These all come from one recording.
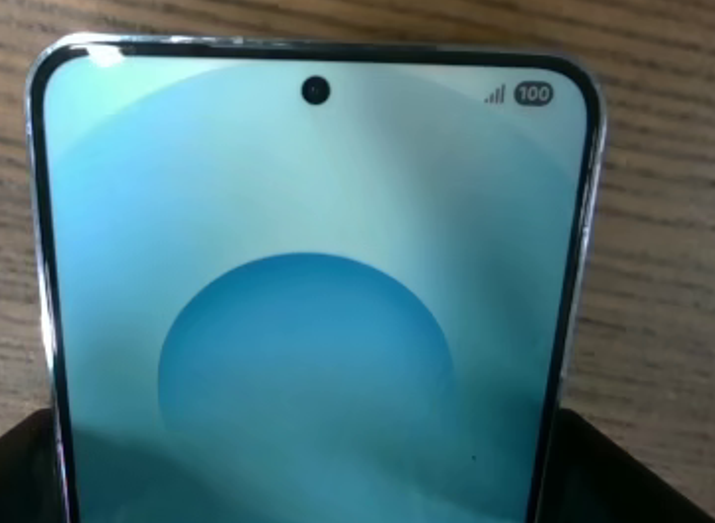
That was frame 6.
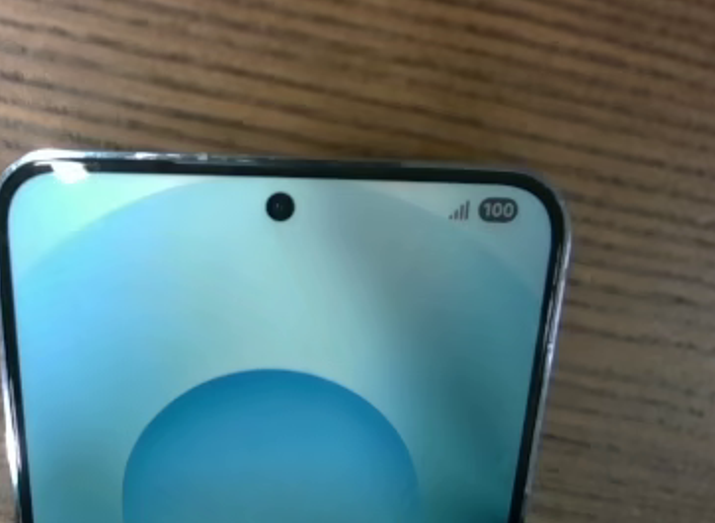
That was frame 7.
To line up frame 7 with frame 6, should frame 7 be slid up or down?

Up

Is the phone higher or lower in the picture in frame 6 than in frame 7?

Higher

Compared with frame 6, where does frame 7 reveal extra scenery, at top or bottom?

Top

